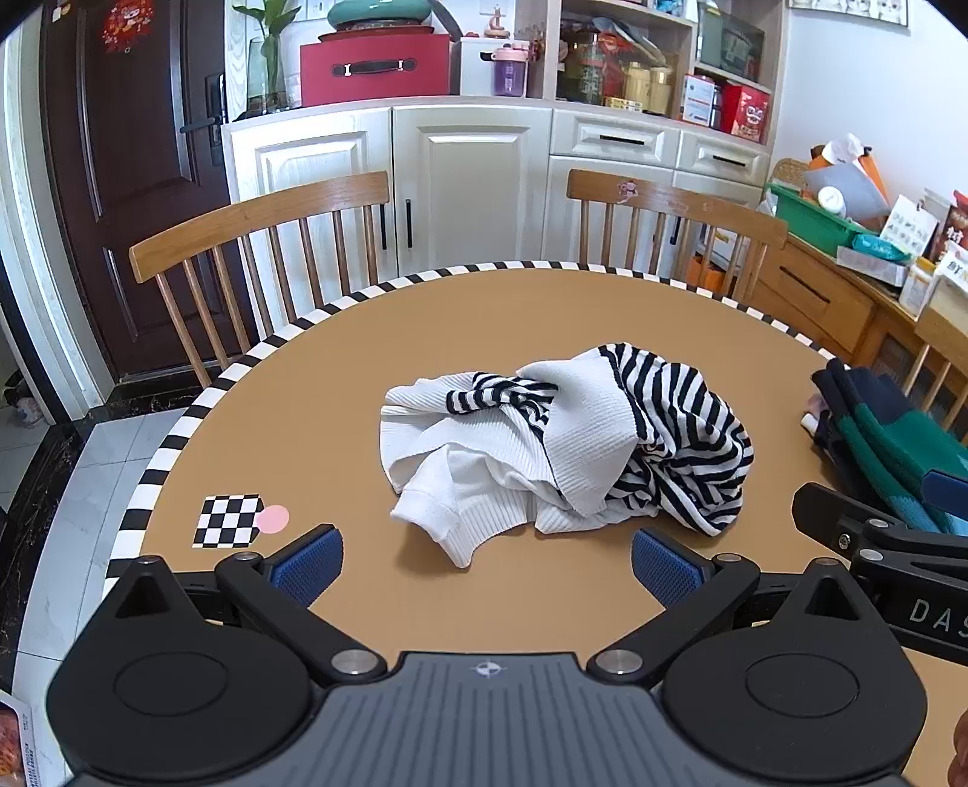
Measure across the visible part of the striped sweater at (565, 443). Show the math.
Real size ~ 12.4 cm
Endpoints: (555, 361), (576, 529)
Size in the image = sqrt((576 - 555)**2 + (529 - 361)**2) = 169 px
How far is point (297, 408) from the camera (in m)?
0.419
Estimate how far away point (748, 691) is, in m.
0.049
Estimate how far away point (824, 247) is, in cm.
80.7
